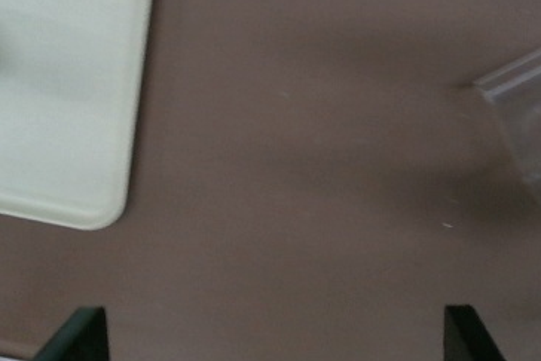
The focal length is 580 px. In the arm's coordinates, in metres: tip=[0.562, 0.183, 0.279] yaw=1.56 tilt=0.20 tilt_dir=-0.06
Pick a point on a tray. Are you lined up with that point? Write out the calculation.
Tray: pixel (42, 143)
Where the gripper would land: (305, 58)
Offset right in the image ≈ -0.210 m
Offset up in the image ≈ -0.064 m
Image right, in the arm's axes = (cos(yaw), sin(yaw)) = (cos(1.56), sin(1.56)) = (0.011, 1.000)
Image up, in the arm's axes = (-sin(yaw), cos(yaw)) = (-1.000, 0.011)
Move = offset right × image right + offset up × image up = -0.210 × (0.011, 1.000) + (-0.064) × (-1.000, 0.011) = (0.062, -0.211) m
New position = tip + move = (0.562, 0.183) + (0.062, -0.211) = (0.624, -0.028) m
Length of the move = √(0.062² + (-0.211)²) = 0.220 m
Lined up (within 0.02 m)? 0.220 ≥ 0.02, so no
